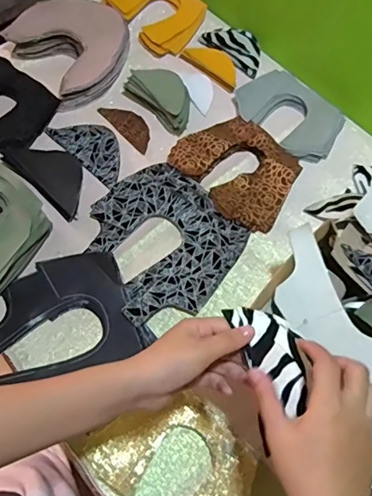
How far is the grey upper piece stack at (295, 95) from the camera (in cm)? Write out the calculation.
Endpoints: (239, 87), (328, 154)
Real span ≈ 16.9 cm
Span in the image = √((328 - 239)² + (154 - 87)²) = 111 px
Focal length ≈ 480 px
Distance = focal length · real span / span in the image = 480 · 16.9 / 111 = 73.1 cm
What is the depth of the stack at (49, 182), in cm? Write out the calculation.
Endpoints: (1, 152), (74, 219)
Real span ≈ 14.2 cm
Span in the image = √((74 - 1)² + (219 - 152)²) = 99 px
Distance = focal length · real span / span in the image = 480 · 14.2 / 99 = 68.8 cm
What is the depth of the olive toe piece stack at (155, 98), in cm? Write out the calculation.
Endpoints: (130, 70), (188, 120)
Real span ≈ 11.7 cm
Span in the image = √((188 - 130)² + (120 - 70)²) = 77 px
Distance = focal length · real span / span in the image = 480 · 11.7 / 77 = 72.9 cm
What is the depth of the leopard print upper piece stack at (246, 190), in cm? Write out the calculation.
Endpoints: (177, 140), (273, 224)
Real span ≈ 18.2 cm
Span in the image = √((273 - 177)² + (224 - 140)²) = 128 px
Distance = focal length · real span / span in the image = 480 · 18.2 / 128 = 68.2 cm
